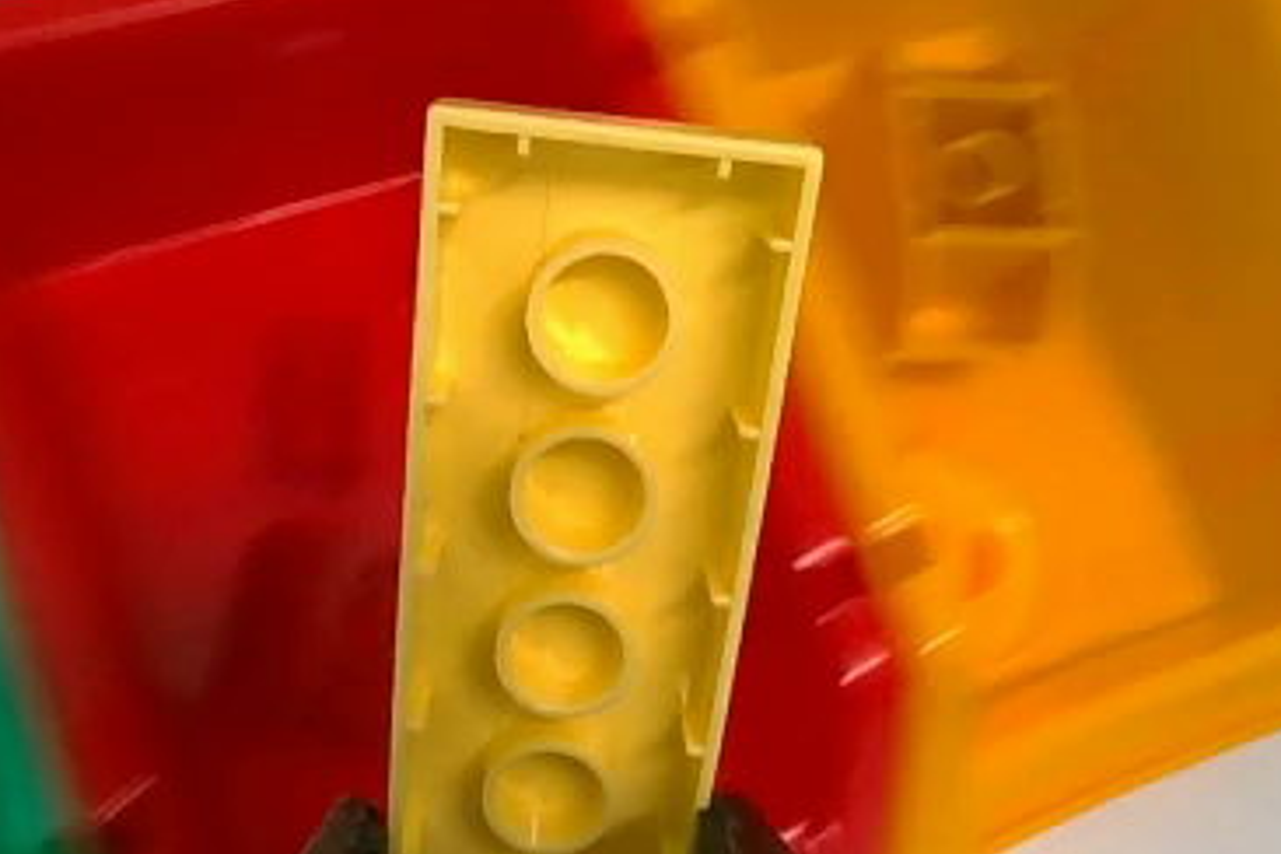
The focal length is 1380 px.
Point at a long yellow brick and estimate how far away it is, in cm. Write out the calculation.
Position in the image: (582, 568)
Edges: (403, 573), (742, 599)
Size in pixels = √((742 − 403)² + (599 − 573)²) = 340 px
Physical size ≈ 3.0 cm
Depth = focal length × physical size / size in pixels = 1380 × 3.0 / 340 = 12.2 cm
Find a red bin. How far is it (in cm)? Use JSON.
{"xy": [201, 222], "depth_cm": 27.2}
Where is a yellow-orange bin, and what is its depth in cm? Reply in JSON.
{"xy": [1212, 327], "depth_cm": 27.6}
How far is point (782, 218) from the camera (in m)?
0.112
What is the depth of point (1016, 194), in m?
0.274
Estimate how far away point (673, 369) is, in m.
0.116
